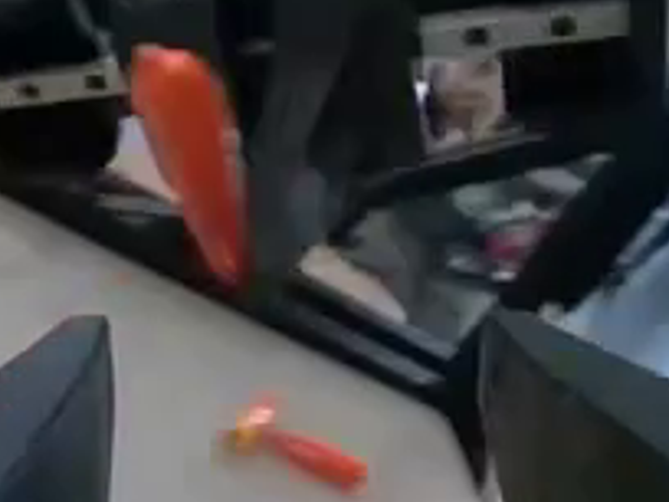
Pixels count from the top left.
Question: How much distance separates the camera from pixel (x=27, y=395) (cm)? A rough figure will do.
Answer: 8 cm.

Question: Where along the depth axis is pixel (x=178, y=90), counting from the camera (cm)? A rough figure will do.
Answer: 19 cm.

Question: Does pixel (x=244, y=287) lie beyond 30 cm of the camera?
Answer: No.

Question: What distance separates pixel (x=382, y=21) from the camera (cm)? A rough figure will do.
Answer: 25 cm.

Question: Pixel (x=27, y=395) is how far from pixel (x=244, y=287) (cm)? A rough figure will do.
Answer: 14 cm.

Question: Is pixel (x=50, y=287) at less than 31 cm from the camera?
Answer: No.

